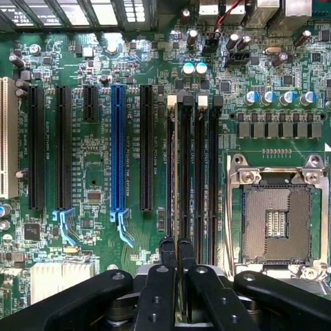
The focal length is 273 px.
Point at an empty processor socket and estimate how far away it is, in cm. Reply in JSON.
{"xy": [277, 218], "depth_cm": 19.8}
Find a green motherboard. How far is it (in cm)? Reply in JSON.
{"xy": [91, 165], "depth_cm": 20.3}
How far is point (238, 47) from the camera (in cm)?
19.3
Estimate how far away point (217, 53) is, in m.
0.199
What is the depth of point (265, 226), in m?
0.198
